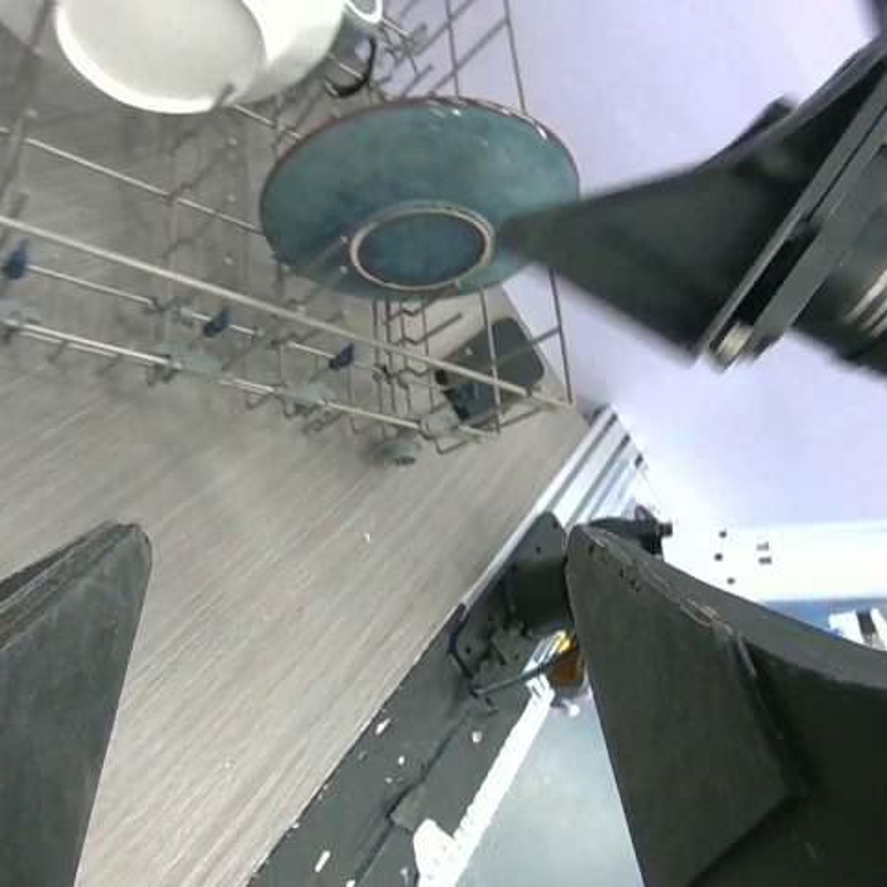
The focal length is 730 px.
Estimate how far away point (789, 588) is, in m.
0.485
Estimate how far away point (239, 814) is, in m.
0.430
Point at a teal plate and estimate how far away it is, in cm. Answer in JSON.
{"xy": [416, 194], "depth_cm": 42.9}
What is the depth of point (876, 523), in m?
0.481
